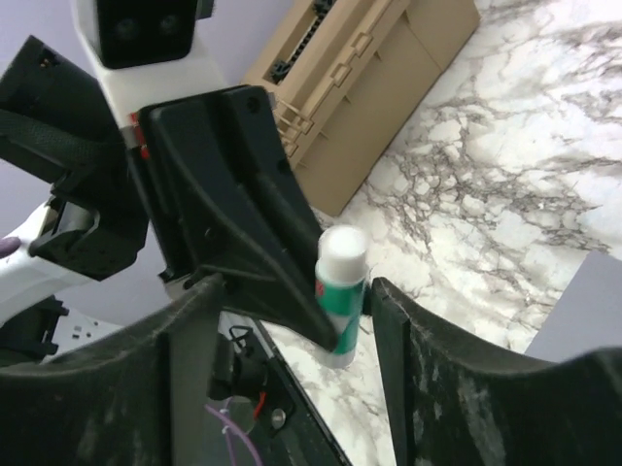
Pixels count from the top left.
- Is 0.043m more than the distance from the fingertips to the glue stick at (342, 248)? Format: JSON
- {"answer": true}
